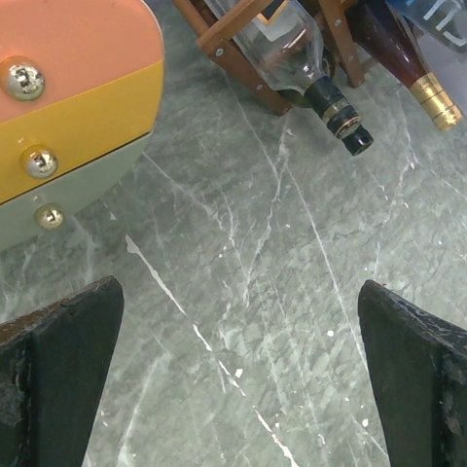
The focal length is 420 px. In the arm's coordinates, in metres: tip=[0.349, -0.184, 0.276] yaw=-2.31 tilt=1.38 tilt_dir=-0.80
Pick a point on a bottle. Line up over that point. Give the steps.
Bottle: at (381, 33)
Spot straight below the gripper: (153, 387)
Gap right in the image ≈ 0.188 m
Gap up in the image ≈ 0.364 m
Image right, in the arm's axes = (cos(yaw), sin(yaw)) = (cos(-2.31), sin(-2.31)) = (-0.674, -0.739)
Image up, in the arm's axes = (-sin(yaw), cos(yaw)) = (0.739, -0.674)
Move = gap right * image right + gap up * image up = 0.188 * (-0.674, -0.739) + 0.364 * (0.739, -0.674) = (0.142, -0.384) m
New position = tip + move = (0.349, -0.184) + (0.142, -0.384) = (0.491, -0.568) m
Distance to move = sqrt(0.142^2 + (-0.384)^2) = 0.409 m
Lined up before the move (within 0.02 m)? 0.409 >= 0.02, so no
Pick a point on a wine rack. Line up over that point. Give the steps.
Wine rack: at (215, 29)
Spot straight below the gripper: (153, 387)
Gap right in the image ≈ -0.002 m
Gap up in the image ≈ 0.258 m
Image right, in the arm's axes = (cos(yaw), sin(yaw)) = (cos(-2.31), sin(-2.31)) = (-0.674, -0.739)
Image up, in the arm's axes = (-sin(yaw), cos(yaw)) = (0.739, -0.674)
Move = gap right * image right + gap up * image up = -0.002 * (-0.674, -0.739) + 0.258 * (0.739, -0.674) = (0.192, -0.172) m
New position = tip + move = (0.349, -0.184) + (0.192, -0.172) = (0.541, -0.356) m
Distance to move = sqrt(0.192^2 + (-0.172)^2) = 0.258 m
Lined up before the move (within 0.02 m)? 0.258 >= 0.02, so no
